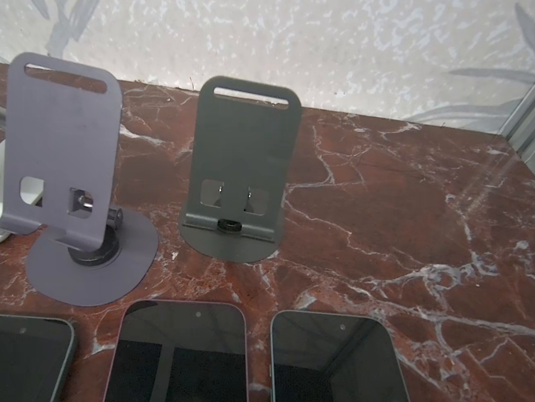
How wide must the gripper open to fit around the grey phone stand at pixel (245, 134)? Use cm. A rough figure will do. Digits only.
6
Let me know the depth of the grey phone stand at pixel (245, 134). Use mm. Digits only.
183
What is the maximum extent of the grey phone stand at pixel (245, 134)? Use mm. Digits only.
111
